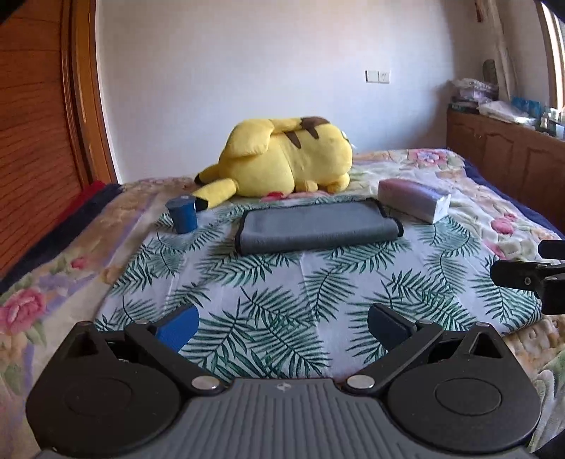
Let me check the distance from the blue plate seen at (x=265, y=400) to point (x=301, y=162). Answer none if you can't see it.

none

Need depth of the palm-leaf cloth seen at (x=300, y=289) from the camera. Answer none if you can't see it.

35.3 centimeters

